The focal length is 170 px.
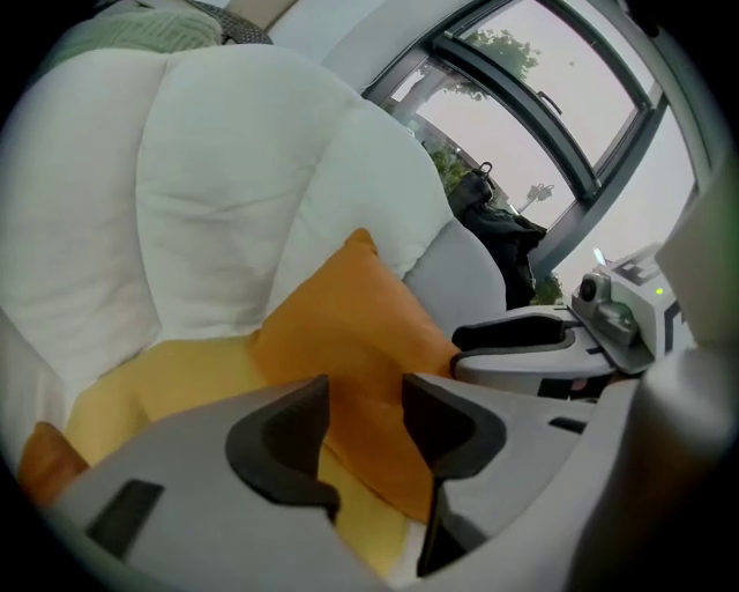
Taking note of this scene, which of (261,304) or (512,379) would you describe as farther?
(261,304)

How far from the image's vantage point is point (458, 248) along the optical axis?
262 millimetres

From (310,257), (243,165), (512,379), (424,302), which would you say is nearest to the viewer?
(512,379)

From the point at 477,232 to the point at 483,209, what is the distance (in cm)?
9.8

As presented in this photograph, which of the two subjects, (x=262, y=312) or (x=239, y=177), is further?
(x=262, y=312)

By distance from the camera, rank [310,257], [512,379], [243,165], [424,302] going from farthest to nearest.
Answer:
[424,302]
[310,257]
[243,165]
[512,379]

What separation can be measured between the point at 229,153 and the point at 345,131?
0.145 m

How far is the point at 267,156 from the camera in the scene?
0.133m

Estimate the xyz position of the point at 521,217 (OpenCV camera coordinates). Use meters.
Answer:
(0.430, -0.210, 0.374)

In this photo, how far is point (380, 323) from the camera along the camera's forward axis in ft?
0.382

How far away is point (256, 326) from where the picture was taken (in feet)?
0.670

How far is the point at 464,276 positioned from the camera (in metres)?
0.251

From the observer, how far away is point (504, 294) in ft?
0.918

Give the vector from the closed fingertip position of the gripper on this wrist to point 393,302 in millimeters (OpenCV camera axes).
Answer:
(9, -46, 10)

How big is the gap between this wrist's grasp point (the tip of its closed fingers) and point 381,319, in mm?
35

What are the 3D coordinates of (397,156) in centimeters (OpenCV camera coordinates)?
(4.1, -19.2, 20.8)

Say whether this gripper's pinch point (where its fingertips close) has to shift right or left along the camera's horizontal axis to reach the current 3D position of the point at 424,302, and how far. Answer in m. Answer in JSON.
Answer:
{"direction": "right", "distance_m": 0.072}

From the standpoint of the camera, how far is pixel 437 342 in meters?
0.117

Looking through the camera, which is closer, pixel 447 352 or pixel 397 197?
pixel 447 352

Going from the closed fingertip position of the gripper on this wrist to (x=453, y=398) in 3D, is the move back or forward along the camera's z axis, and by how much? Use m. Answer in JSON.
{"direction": "back", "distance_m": 0.053}

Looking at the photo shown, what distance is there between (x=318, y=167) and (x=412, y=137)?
0.183 meters

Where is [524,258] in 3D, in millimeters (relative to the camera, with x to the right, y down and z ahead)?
(358, -78, 316)

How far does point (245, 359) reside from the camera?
168 millimetres

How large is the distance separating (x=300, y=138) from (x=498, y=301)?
37.6 cm

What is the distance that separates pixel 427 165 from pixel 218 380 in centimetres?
40.3

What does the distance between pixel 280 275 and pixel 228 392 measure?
0.472 ft

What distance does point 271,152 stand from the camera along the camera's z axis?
0.438 feet
